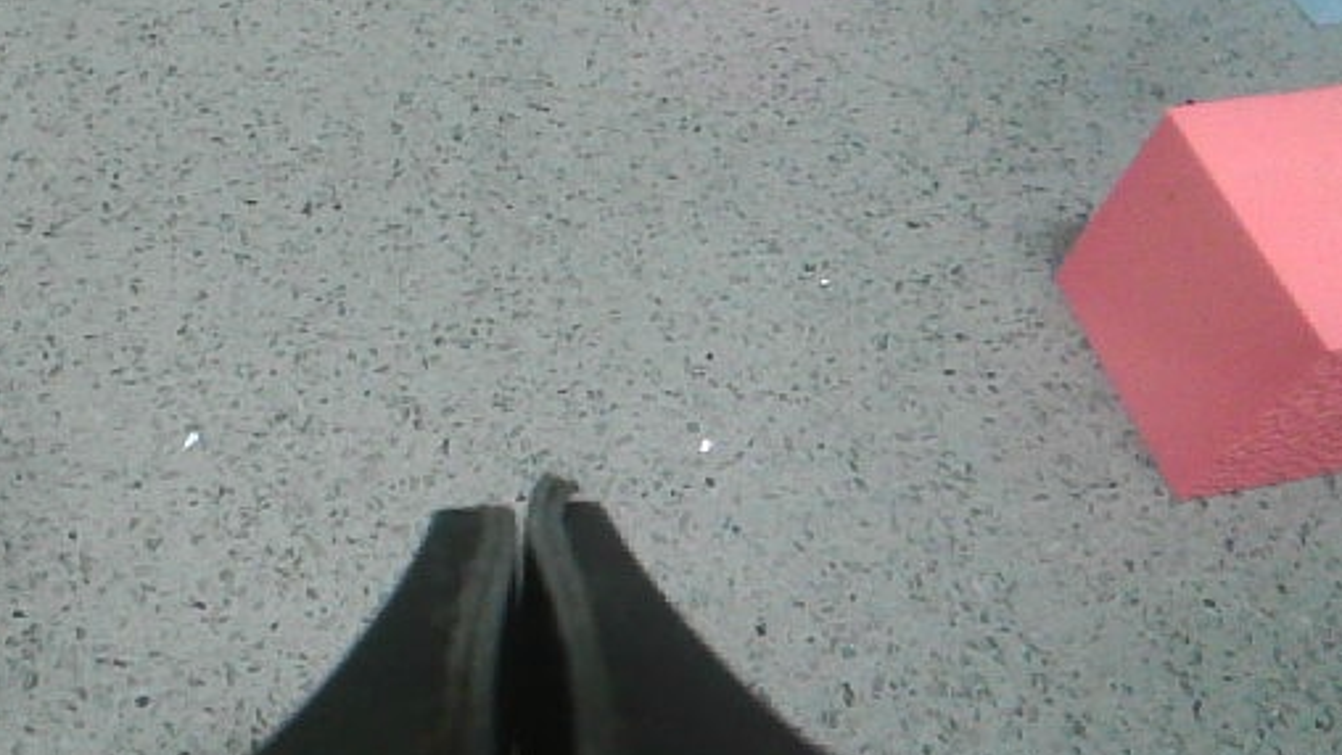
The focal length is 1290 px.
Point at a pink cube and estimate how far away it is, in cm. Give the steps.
Pixel: (1211, 281)
Edge pixels: (1209, 104), (1209, 492)
Size in the image = 492 - 104 = 388 px
Real size: about 8.2 cm
Depth = focal length * real size / size in the image = 1290 * 8.2 / 388 = 27.3 cm
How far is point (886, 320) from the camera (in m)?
0.31
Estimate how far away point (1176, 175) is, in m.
0.27
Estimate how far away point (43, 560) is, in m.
0.26
